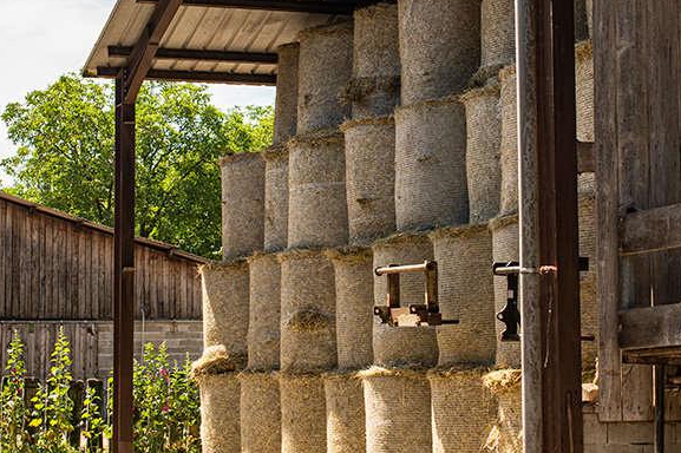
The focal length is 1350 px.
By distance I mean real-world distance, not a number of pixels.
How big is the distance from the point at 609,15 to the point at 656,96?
529mm

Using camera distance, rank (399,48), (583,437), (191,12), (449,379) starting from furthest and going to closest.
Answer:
(191,12), (399,48), (449,379), (583,437)

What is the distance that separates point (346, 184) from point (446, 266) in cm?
215

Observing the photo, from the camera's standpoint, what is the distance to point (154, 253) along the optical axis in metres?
25.3

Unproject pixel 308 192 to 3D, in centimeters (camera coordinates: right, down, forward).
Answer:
(-28, -29, 1178)

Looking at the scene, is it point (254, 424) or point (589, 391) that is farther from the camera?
point (254, 424)

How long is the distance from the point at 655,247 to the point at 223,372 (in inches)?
258

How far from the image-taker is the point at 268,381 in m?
12.2

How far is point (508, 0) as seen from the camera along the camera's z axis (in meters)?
9.48

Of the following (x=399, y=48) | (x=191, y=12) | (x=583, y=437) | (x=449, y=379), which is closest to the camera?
(x=583, y=437)

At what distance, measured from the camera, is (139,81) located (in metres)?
13.4

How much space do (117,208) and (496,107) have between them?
5165 mm

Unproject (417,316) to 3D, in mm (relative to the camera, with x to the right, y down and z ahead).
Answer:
(527, 619, 9238)

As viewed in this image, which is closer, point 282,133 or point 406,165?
point 406,165

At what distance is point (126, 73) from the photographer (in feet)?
44.9

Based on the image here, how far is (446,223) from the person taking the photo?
397 inches

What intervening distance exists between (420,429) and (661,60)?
12.0 feet

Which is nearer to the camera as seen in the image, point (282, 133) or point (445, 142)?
point (445, 142)

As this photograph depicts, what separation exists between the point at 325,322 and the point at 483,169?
8.42ft

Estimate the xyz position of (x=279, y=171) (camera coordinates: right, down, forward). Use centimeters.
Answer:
(-57, -51, 1261)

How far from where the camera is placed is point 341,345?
11.1 metres

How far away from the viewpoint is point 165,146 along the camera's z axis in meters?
47.7

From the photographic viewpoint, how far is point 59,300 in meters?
24.0
